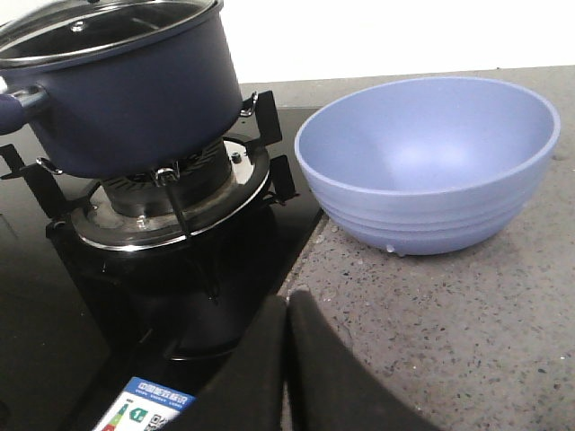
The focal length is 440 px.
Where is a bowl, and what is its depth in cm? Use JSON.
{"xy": [422, 165], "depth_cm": 32.9}
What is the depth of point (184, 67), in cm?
28.5
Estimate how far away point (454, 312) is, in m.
0.235
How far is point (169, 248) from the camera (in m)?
0.325
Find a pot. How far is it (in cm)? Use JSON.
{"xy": [122, 85], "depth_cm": 26.9}
